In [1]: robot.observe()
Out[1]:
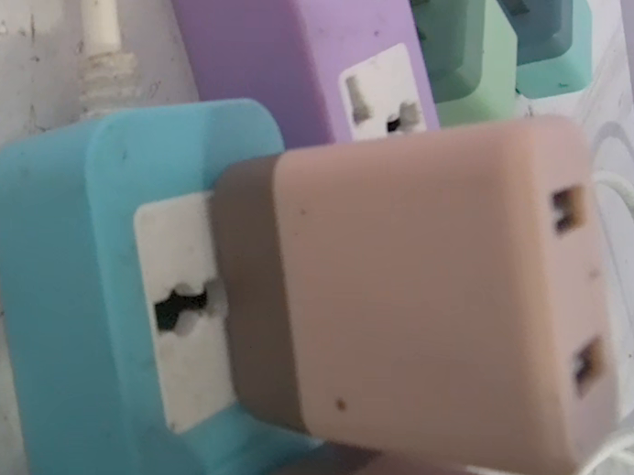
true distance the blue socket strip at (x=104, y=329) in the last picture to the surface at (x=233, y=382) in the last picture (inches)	1.1
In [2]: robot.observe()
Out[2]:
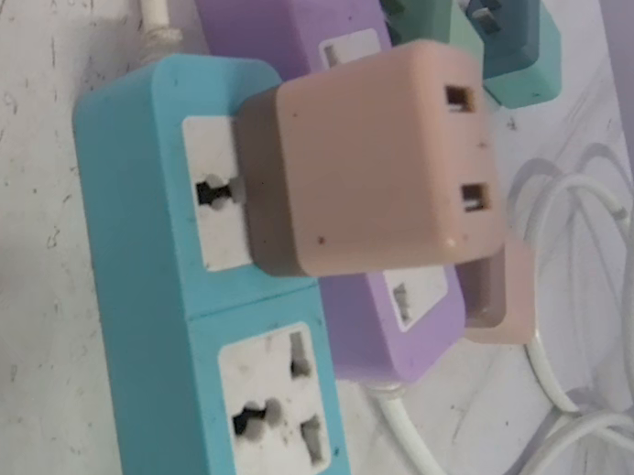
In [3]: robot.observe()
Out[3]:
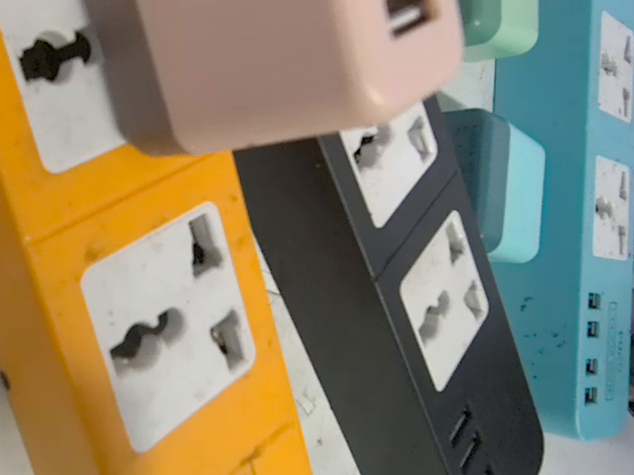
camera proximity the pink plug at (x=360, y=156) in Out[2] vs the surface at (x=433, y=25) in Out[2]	pink plug at (x=360, y=156) in Out[2]
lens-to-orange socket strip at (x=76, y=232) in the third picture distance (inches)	3.8
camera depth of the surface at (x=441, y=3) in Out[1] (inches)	8.5
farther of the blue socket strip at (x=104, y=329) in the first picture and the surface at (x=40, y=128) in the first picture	surface at (x=40, y=128) in the first picture
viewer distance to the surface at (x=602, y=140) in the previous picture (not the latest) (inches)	19.7
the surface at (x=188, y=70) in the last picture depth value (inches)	3.4
